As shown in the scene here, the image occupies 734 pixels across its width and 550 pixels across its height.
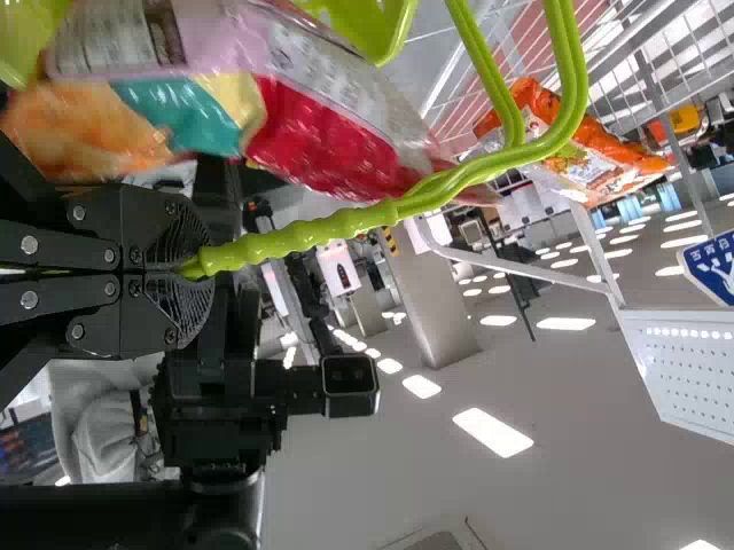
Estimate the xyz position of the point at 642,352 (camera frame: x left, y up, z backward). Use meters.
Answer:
(-0.420, -0.125, -0.679)

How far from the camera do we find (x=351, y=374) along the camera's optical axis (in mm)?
373

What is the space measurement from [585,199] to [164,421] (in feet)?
1.983

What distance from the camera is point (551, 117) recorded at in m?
0.541

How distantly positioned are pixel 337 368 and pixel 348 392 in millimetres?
28

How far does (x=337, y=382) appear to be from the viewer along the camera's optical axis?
366 mm

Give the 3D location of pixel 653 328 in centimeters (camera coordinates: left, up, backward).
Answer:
(-40.9, -8.3, -63.7)

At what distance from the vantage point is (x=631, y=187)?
1.939 feet

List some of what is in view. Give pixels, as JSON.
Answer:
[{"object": "handles", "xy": [322, 229]}]

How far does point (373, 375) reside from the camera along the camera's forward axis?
0.373m

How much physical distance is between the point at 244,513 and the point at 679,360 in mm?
586

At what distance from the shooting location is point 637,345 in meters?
0.684

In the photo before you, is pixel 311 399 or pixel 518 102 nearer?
pixel 311 399

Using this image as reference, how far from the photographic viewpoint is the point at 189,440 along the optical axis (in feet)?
1.199

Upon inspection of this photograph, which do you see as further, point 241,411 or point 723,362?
point 723,362

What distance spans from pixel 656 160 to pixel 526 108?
17.0 cm

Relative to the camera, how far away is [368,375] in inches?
14.69
